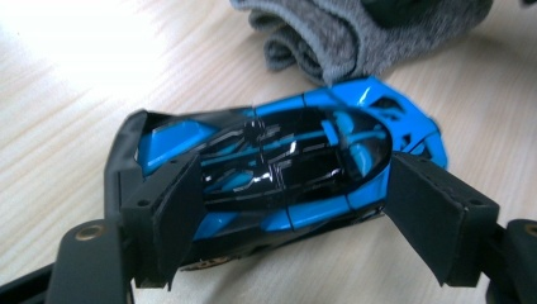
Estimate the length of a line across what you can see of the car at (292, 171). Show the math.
True size ≈ 14.2 cm
Opposite edges: (106, 199), (444, 150)
Size in the image = √((444 - 106)² + (199 - 150)²) = 342 px
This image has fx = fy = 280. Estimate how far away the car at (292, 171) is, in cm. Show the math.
Depth = focal length · true size / size in the image = 280 · 14.2 / 342 = 11.6 cm
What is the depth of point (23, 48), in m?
0.184
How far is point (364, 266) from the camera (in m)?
0.121
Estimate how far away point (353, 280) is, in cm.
11.8
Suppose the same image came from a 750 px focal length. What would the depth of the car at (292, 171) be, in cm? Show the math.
Depth = focal length · true size / size in the image = 750 · 14.2 / 342 = 31.1 cm
